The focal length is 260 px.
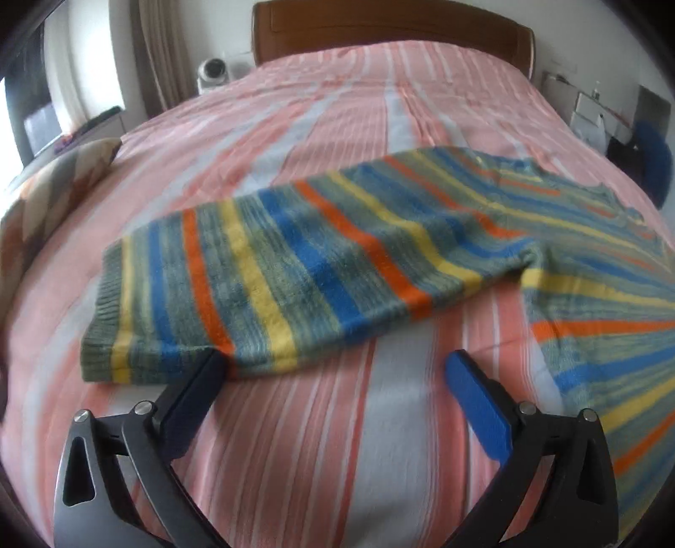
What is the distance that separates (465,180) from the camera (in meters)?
0.18

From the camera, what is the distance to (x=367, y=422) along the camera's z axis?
83 millimetres

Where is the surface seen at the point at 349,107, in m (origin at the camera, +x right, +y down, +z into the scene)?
(0.018, -0.261, 0.320)

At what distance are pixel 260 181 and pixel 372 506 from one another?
20.0 centimetres

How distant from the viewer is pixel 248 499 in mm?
66

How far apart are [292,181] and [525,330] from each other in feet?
0.56

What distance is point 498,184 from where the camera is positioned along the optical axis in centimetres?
18.5

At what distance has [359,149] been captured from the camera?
0.21 m

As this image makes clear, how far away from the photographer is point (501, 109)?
47.7 cm

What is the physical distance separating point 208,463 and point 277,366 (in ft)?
0.16

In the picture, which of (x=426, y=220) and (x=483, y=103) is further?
(x=483, y=103)

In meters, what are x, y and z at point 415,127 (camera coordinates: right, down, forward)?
(0.092, -0.190, 0.262)

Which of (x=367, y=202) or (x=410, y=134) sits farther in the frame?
(x=410, y=134)

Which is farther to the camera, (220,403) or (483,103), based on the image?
(483,103)

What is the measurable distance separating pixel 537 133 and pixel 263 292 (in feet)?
2.01

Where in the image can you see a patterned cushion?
[50,189]

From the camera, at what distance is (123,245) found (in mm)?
137

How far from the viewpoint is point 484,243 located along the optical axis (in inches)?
5.11
